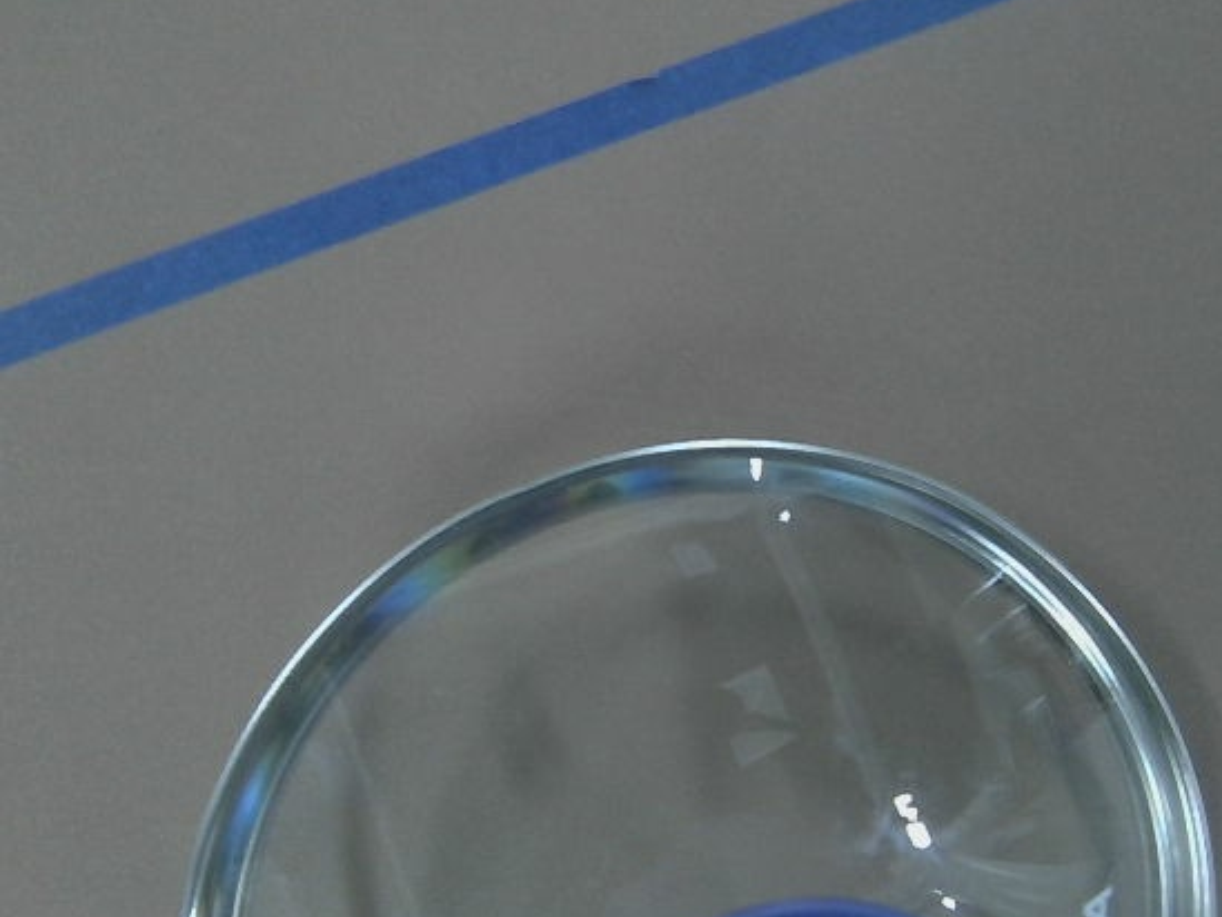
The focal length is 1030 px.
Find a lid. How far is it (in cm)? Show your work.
Pixel: (680, 686)
Edges: (239, 744), (1180, 744)
Size in the image = 1180 − 239 = 941 px
True size ≈ 17.7 cm
Depth = focal length × true size / size in the image = 1030 × 17.7 / 941 = 19.4 cm
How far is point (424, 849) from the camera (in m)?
0.195
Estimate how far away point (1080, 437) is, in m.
0.201
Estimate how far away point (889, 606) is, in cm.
19.7
